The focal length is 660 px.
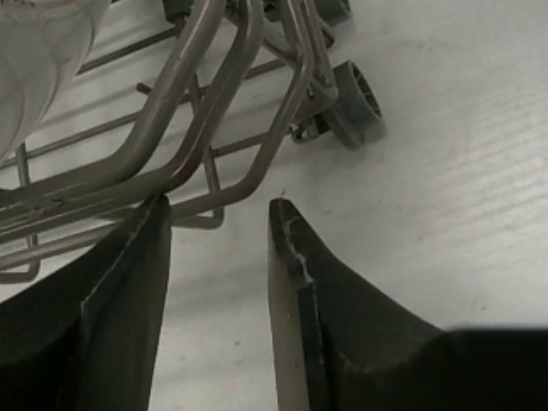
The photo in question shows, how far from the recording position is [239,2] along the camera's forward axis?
0.141 meters

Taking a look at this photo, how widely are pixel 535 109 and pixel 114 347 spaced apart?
8.00 inches

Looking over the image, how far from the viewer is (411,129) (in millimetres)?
260

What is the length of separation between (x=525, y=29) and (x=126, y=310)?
208 millimetres

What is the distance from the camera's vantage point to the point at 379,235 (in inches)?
10.28

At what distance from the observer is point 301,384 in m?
0.082

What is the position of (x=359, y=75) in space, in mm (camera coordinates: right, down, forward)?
(33, -51, 257)

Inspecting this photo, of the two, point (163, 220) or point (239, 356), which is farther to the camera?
point (239, 356)

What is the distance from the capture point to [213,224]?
28.2 centimetres

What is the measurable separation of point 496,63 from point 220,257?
0.445 ft

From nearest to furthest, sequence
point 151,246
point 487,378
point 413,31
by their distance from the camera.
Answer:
point 487,378 < point 151,246 < point 413,31

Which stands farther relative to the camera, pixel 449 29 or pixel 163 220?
pixel 449 29

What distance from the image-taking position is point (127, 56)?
0.307m

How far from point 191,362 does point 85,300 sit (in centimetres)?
20.4

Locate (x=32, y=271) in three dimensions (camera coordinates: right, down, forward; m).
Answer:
(-0.112, 0.030, 0.307)

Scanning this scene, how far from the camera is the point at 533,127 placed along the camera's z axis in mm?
244

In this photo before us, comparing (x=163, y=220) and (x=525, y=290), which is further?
(x=525, y=290)

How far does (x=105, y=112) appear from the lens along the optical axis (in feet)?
1.015

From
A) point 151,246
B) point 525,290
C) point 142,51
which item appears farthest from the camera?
point 142,51

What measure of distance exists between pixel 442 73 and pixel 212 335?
5.59 inches

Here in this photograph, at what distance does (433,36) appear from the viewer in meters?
0.260

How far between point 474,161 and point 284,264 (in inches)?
6.39

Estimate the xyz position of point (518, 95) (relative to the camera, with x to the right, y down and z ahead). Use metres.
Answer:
(0.091, -0.041, 0.247)
